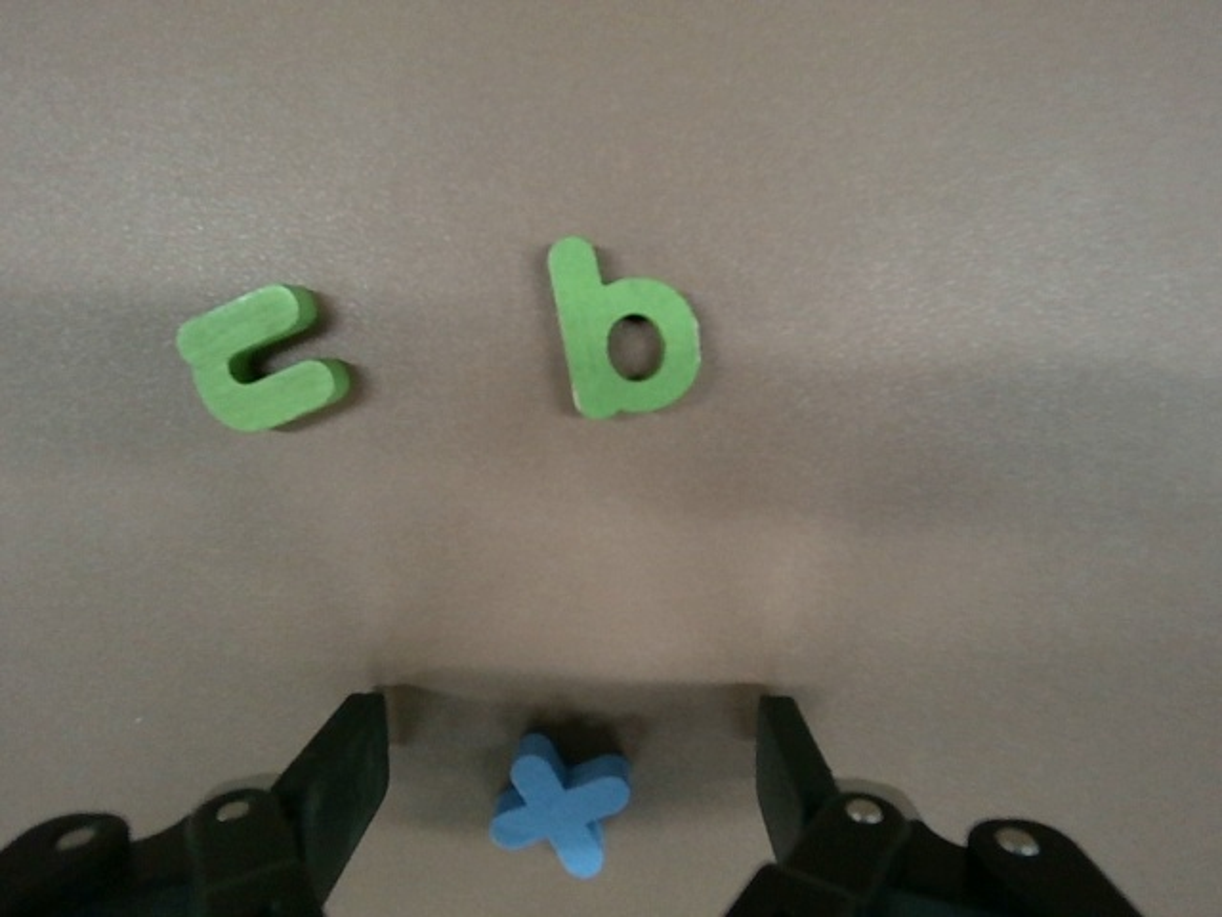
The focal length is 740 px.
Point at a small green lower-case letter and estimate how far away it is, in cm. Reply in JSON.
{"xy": [592, 304], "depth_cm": 13.0}
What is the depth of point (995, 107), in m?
0.131
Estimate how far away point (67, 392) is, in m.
0.140
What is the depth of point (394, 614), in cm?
14.8
